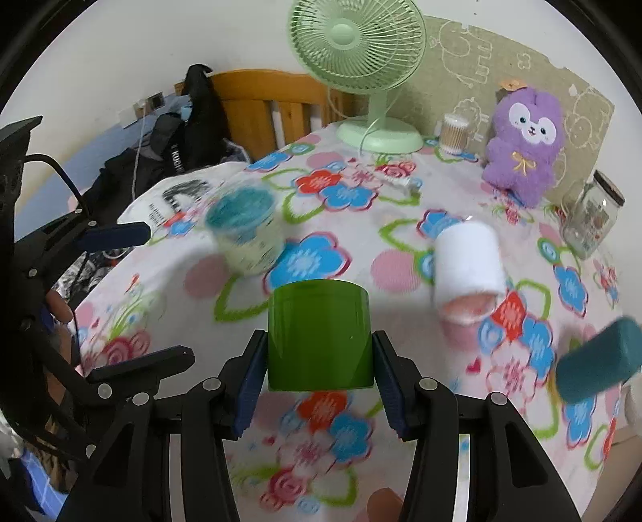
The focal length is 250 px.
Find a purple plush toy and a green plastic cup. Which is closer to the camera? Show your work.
Purple plush toy: at (516, 171), depth ≈ 27.8 cm
Green plastic cup: at (319, 341), depth ≈ 9.3 cm
Comparison: 9.3 < 27.8
Closer to the camera: green plastic cup
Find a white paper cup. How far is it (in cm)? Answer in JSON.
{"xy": [469, 270], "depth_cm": 16.5}
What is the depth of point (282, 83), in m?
0.52
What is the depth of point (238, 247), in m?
0.20
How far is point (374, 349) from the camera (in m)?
0.10
